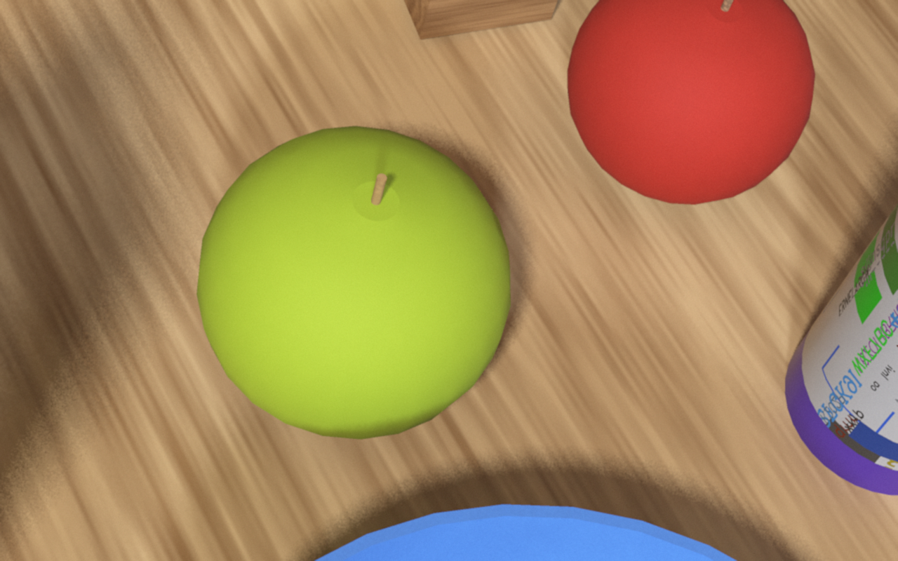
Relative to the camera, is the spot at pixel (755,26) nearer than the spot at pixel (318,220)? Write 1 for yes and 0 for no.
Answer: 0
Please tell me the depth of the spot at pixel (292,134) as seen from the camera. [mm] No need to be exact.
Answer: 539 millimetres
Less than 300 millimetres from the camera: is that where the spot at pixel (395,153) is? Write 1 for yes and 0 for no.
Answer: 0
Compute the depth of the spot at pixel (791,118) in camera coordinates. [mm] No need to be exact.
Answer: 511 millimetres
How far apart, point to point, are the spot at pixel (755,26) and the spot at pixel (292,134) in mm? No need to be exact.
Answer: 145 millimetres
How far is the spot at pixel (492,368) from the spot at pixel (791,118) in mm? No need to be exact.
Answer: 115 millimetres
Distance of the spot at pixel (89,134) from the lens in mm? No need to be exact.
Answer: 525 millimetres
